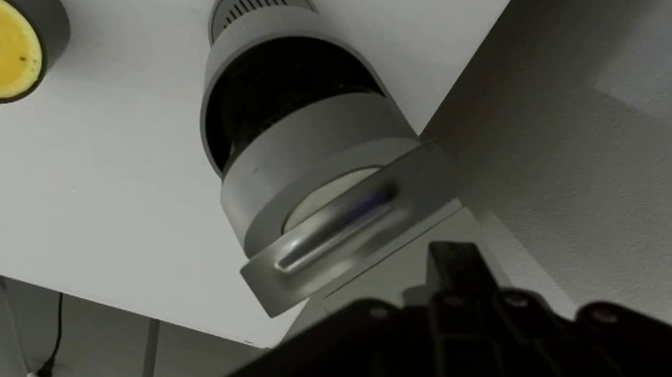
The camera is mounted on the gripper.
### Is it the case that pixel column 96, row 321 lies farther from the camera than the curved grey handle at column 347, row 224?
Yes

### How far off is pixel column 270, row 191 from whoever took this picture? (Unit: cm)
21.8 centimeters from the camera.

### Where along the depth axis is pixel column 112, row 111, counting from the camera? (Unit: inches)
I'd estimate 22.5 inches.

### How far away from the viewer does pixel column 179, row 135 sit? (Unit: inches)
The camera is 23.5 inches from pixel column 179, row 135.

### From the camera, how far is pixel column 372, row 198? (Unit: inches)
Approximately 7.9 inches.

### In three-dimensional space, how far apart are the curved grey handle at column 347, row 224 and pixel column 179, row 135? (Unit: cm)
Around 44.0 centimeters.

